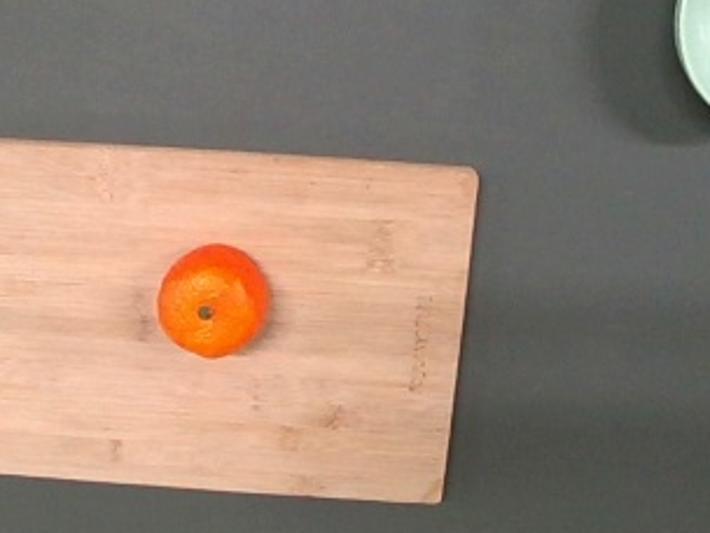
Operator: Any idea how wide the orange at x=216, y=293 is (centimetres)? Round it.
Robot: 7 centimetres.
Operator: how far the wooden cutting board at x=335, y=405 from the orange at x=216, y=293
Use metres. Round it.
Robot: 0.13 metres.
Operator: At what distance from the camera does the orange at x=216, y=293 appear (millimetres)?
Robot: 545 millimetres.
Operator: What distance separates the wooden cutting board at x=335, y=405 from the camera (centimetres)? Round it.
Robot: 62 centimetres.
